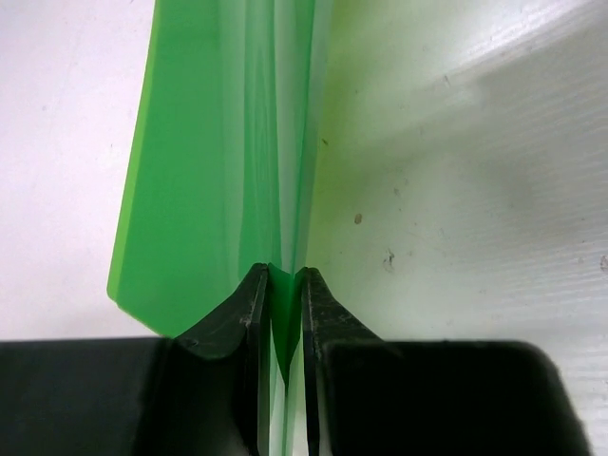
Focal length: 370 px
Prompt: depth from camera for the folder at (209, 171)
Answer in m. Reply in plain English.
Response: Depth: 0.248 metres.

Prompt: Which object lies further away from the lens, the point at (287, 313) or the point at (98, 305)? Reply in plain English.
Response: The point at (98, 305) is further.

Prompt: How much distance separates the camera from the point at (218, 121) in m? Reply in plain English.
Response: The point at (218, 121) sits about 0.246 metres away.

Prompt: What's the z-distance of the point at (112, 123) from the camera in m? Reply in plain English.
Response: It's about 0.301 metres away.

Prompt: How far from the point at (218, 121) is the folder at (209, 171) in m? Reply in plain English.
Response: I'd say 0.034 metres.

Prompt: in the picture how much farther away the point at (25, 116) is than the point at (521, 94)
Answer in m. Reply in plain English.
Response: About 0.214 metres further away.

